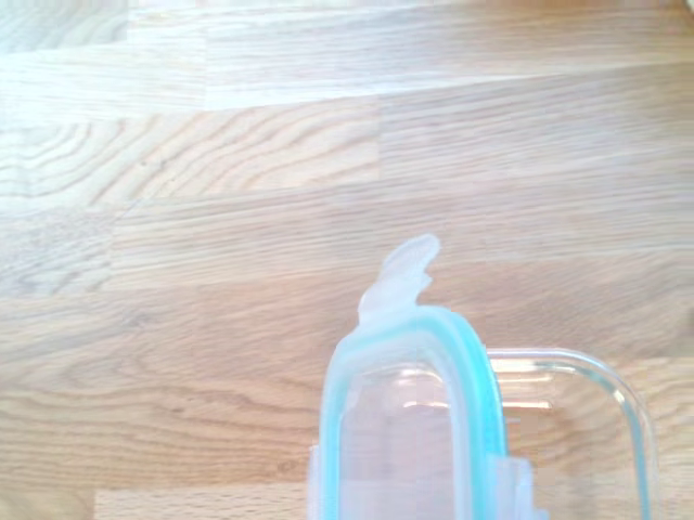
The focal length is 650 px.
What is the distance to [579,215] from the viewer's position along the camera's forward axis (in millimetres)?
329

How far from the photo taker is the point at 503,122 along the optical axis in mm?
347

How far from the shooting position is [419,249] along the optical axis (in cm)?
33.6

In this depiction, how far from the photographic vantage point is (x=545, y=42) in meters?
0.35

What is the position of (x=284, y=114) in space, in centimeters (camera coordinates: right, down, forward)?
(-4.0, -8.4, 36.5)

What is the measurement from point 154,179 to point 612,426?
0.27 meters

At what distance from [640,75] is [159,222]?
0.27 m

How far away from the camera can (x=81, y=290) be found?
0.35 m

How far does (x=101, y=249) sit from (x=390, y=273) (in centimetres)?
16.0

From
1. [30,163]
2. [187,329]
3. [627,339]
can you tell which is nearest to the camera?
[627,339]

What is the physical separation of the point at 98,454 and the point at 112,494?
0.070ft

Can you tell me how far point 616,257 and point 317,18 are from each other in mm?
212

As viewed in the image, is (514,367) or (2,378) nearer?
(514,367)

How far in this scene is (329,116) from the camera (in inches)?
14.23

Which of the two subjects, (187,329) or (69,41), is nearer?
(187,329)

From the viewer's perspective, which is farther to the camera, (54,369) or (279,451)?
(54,369)

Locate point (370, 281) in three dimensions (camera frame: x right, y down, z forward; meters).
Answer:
(0.007, 0.009, 0.335)

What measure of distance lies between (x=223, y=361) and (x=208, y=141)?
0.12 metres

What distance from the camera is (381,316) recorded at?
328mm

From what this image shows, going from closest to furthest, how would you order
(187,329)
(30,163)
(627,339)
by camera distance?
(627,339) < (187,329) < (30,163)

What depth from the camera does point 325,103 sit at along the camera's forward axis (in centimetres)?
36.4

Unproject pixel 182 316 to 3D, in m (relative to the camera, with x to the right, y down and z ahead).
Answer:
(-0.091, 0.028, 0.343)

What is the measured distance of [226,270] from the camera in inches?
13.65
